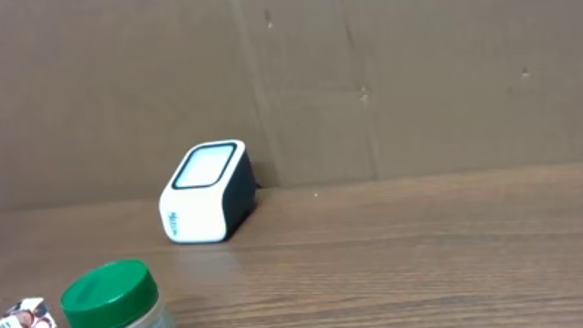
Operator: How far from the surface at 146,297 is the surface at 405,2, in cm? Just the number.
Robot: 41.6
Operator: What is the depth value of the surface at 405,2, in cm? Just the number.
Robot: 55.3
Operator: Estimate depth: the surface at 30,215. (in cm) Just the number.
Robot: 87.3
